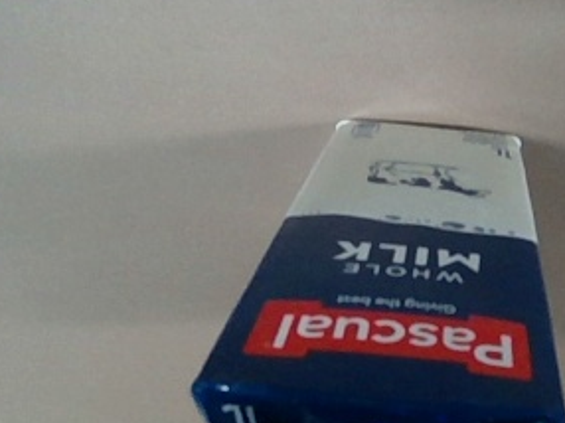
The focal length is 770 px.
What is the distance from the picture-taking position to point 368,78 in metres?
0.31

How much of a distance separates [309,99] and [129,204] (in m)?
0.09

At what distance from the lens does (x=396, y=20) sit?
0.29m

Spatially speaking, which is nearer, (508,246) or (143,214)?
(508,246)

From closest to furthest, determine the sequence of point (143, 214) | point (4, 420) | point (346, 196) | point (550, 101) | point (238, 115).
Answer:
point (346, 196)
point (550, 101)
point (238, 115)
point (143, 214)
point (4, 420)

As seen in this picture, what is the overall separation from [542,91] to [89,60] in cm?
18.2

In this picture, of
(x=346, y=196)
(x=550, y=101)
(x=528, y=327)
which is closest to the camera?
(x=528, y=327)

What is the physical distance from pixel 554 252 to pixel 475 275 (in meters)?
0.15

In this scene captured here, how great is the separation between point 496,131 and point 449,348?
16.8 cm

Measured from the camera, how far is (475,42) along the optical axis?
291mm

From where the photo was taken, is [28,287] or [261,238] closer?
[261,238]

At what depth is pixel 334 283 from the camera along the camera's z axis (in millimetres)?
180

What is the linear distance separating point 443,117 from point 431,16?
0.131 ft

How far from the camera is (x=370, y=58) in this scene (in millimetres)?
303

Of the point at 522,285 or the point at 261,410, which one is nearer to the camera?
the point at 261,410

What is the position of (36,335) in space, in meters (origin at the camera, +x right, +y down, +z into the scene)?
(-0.114, 0.059, 0.386)

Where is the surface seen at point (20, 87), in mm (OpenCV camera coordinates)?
(-105, -51, 340)

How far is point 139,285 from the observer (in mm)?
364

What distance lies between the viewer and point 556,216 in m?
0.31

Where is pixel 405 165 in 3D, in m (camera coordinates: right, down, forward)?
(0.043, -0.016, 0.261)

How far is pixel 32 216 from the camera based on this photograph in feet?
1.19

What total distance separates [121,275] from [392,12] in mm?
170

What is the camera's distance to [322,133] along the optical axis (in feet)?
1.04
